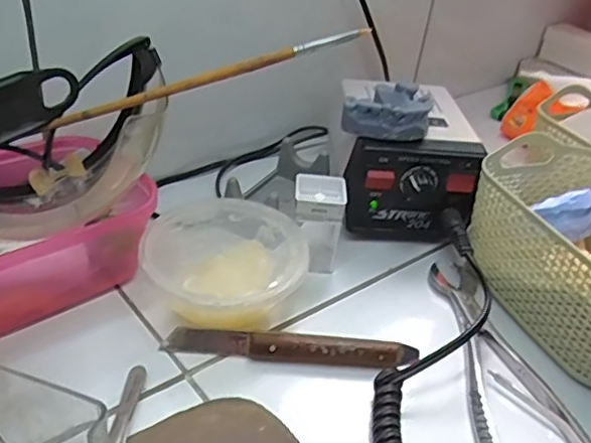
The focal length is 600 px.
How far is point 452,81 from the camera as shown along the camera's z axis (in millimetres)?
825

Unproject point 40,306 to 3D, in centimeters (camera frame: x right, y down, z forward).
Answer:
(-15.4, 5.1, 36.4)

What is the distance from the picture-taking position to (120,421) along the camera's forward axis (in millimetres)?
306

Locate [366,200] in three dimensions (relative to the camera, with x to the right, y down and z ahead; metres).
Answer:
(0.053, -0.015, 0.451)

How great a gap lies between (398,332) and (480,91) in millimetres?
424

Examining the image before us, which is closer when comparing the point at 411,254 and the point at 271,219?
the point at 271,219

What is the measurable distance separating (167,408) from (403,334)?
0.896 ft

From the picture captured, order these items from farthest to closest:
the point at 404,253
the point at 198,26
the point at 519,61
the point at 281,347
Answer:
the point at 519,61, the point at 198,26, the point at 404,253, the point at 281,347

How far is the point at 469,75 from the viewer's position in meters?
0.818

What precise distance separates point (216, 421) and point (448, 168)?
240mm

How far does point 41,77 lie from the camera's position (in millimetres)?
346

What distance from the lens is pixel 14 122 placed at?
0.351 metres

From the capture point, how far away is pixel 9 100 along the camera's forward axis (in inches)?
13.48

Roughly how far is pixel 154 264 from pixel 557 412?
0.247 metres

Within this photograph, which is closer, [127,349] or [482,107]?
[127,349]

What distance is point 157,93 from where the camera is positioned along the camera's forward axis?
358mm

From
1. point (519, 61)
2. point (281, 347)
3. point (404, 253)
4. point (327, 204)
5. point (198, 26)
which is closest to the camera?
point (281, 347)

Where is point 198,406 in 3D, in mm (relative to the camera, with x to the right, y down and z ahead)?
(-52, 100, 326)

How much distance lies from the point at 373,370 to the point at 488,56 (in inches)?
23.26

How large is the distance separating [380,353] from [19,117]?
253 mm

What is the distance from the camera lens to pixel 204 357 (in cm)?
35.7

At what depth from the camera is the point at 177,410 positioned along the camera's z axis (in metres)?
0.322
